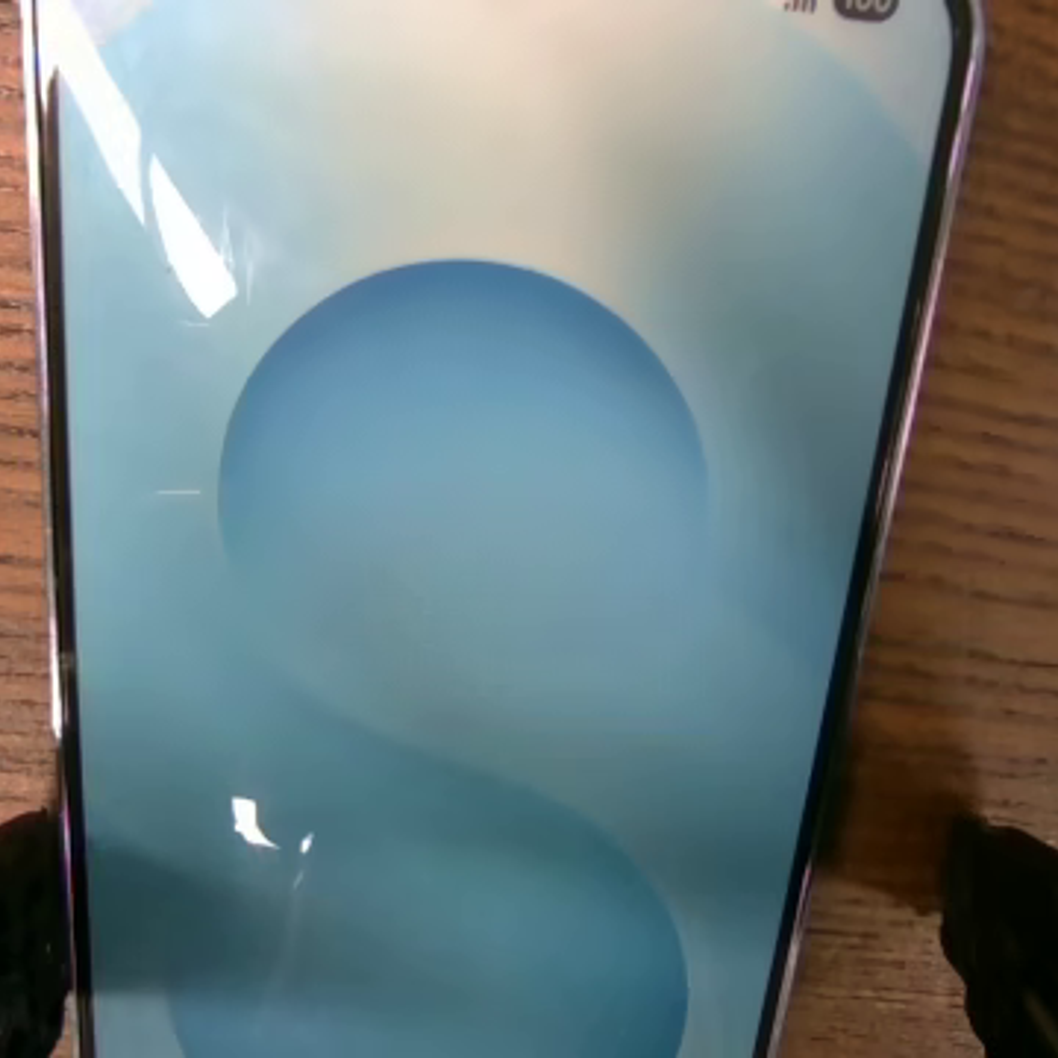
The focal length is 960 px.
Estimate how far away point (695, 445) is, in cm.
8.4
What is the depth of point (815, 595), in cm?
9.0
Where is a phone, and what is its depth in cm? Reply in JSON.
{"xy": [486, 254], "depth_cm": 7.9}
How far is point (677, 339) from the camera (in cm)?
8.2
